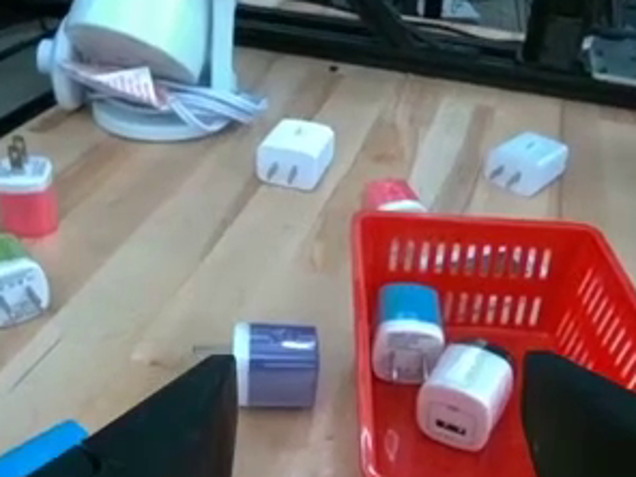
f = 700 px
The real-world width of the white plug block at (297, 147) is close to 5 cm.
